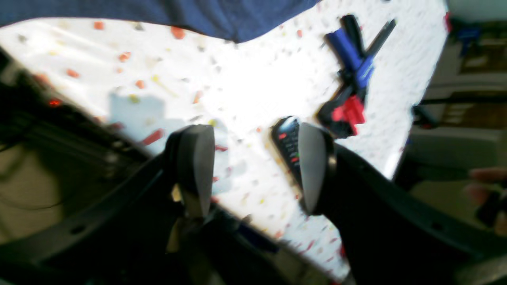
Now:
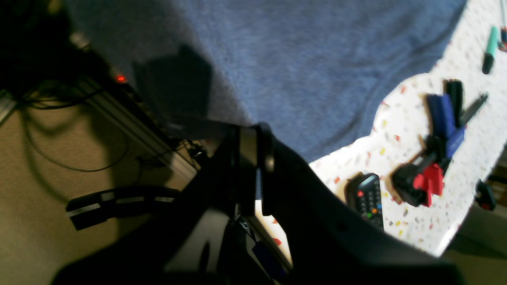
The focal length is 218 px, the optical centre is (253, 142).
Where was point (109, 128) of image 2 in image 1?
[60, 156]
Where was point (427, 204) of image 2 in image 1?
[355, 134]
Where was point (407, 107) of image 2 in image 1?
[310, 50]
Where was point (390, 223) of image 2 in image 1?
hidden
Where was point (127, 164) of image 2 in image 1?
[93, 188]
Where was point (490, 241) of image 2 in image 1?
[453, 162]
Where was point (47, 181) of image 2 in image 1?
[10, 228]
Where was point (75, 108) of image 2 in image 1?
[18, 147]
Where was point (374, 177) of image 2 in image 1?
[293, 118]
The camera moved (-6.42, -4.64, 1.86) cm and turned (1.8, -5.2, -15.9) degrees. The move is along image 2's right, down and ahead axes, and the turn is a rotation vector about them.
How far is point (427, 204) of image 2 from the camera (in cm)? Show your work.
In image 1: (355, 134)
Lens distortion: small
With the camera's turn undone = (355, 134) rotated by (-1.8, 5.2, 15.9) degrees = (377, 173)
Parallax in x = 377 - 427 = -50 px
Pixels from centre = 377 - 253 = 124 px
Depth = (focal length · move right - pixels from centre · move ahead) / parallax = (218 · (-6.42) - 124 · 1.86) / (-50) = (-1399.56 - 230.64) / (-50) = -1630.2 / (-50) = 32.6 cm
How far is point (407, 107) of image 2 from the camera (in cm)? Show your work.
In image 1: (310, 50)
Lens distortion: small
With the camera's turn undone = (310, 50) rotated by (-1.8, 5.2, 15.9) degrees = (354, 77)
Parallax in x = 354 - 407 = -53 px
Pixels from centre = 354 - 253 = 101 px
Depth = (focal length · move right - pixels from centre · move ahead) / parallax = (218 · (-6.42) - 101 · 1.86) / (-53) = (-1399.56 - 187.86) / (-53) = -1587.42 / (-53) = 30.0 cm
